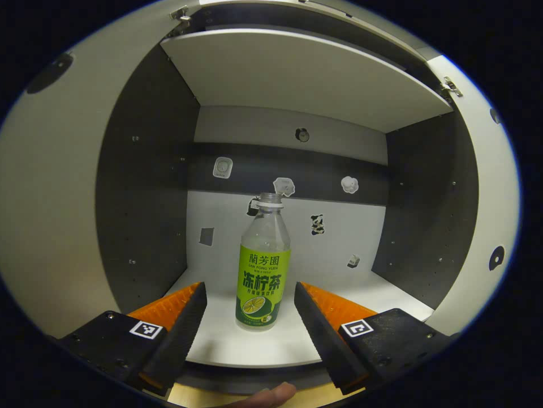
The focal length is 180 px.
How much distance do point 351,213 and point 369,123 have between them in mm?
253

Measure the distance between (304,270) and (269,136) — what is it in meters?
0.333

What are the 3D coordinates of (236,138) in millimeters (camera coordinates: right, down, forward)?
(-68, -151, 339)

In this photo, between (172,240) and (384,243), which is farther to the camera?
(384,243)

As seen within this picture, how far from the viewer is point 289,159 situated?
1.169 feet

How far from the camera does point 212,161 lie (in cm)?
33.3

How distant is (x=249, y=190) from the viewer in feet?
1.139

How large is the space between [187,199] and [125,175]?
20.7 cm

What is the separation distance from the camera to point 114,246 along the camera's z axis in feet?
0.362

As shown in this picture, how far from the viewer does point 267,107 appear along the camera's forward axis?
1.135 ft

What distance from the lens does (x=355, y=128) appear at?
1.237ft

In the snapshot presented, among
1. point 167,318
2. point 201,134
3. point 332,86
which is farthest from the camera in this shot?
point 201,134

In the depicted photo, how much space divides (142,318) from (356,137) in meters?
0.496

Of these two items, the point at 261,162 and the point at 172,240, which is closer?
the point at 172,240

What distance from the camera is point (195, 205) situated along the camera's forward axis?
13.19 inches

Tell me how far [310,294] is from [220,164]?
302mm

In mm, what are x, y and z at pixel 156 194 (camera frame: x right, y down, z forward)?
(-152, -15, 205)

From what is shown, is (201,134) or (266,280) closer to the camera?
(266,280)

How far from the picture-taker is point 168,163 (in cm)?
23.1

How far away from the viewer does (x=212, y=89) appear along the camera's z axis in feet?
0.862

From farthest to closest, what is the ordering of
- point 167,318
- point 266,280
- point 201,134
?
point 201,134 > point 266,280 > point 167,318

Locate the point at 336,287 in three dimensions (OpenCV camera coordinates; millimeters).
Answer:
(148, 203, 338)

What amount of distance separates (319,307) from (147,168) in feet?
0.759
